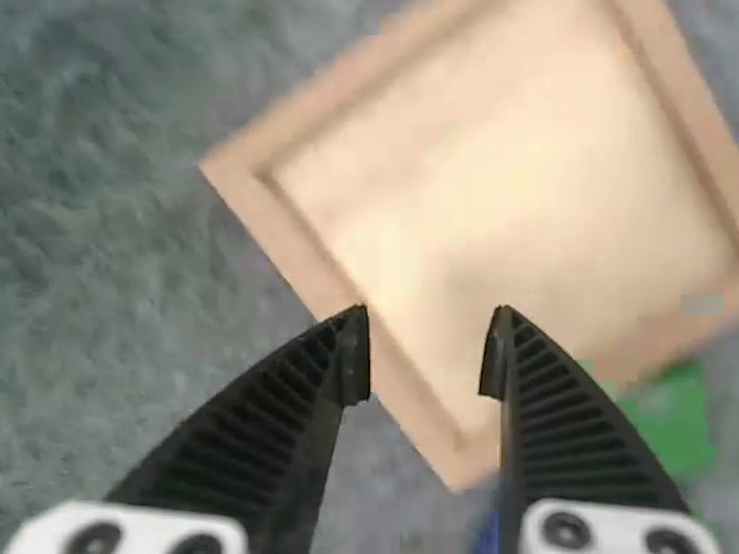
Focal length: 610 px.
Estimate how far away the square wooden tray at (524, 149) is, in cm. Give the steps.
Physical span ~ 13.3 cm
Opposite edges: (391, 20), (654, 370)
Apparent span = sqrt((654 - 391)**2 + (370 - 20)**2) = 438 px
Distance from the camera = focal length * physical span / apparent span = 610 * 13.3 / 438 = 18.5 cm
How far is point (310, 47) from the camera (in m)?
0.171
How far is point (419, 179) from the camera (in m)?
0.177
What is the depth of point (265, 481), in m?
0.083
